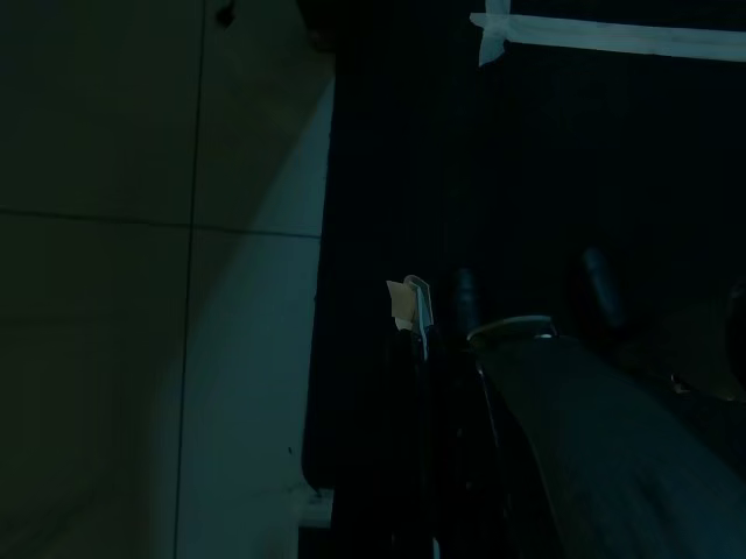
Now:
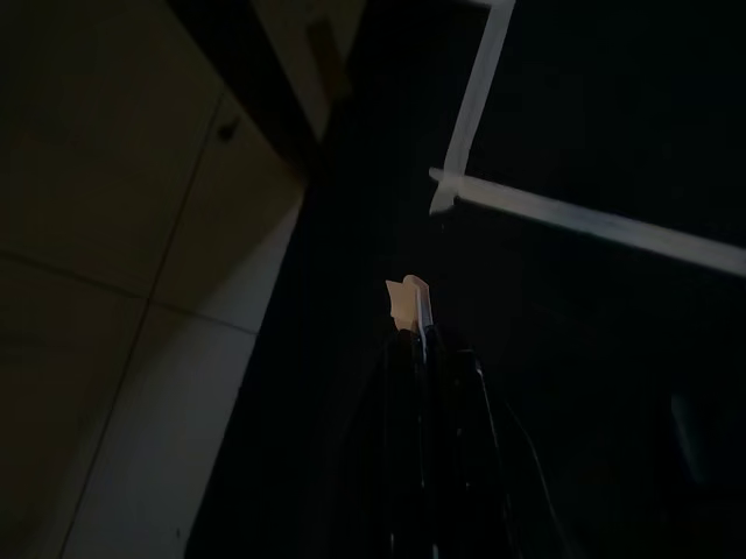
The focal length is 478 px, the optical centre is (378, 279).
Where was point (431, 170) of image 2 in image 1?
[472, 16]
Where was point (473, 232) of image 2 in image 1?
[531, 77]
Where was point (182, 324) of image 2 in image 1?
[235, 245]
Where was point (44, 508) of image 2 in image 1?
[145, 458]
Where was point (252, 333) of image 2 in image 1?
[315, 237]
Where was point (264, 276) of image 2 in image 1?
[313, 173]
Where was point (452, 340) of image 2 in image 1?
on the gripper
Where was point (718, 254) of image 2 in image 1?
out of view
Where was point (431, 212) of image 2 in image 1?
[481, 65]
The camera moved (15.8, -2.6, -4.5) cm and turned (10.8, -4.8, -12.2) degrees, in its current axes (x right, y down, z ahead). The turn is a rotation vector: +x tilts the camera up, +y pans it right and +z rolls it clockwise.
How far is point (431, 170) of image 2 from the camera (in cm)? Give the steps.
Same point in image 1: (472, 16)
Lens distortion: small
With the camera's turn undone = (472, 16) rotated by (-10.8, 4.8, 12.2) degrees = (547, 146)
Shift in x = 547 - 431 = 116 px
Pixels from centre = 547 - 378 = 169 px
Depth = (focal length * move right - pixels from centre * move ahead) / shift = (478 * 15.8 - 169 * (-4.5)) / 116 = (7552.4 - (-760.5)) / 116 = 8312.9 / 116 = 71.7 cm
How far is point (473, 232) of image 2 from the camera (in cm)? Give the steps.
Same point in image 1: (531, 77)
Lens distortion: small
With the camera's turn undone = (531, 77) rotated by (-10.8, 4.8, 12.2) degrees = (596, 210)
Shift in x = 596 - 473 = 123 px
Pixels from centre = 596 - 378 = 218 px
Depth = (focal length * move right - pixels from centre * move ahead) / shift = (478 * 15.8 - 218 * (-4.5)) / 123 = (7552.4 - (-981)) / 123 = 8533.4 / 123 = 69.4 cm
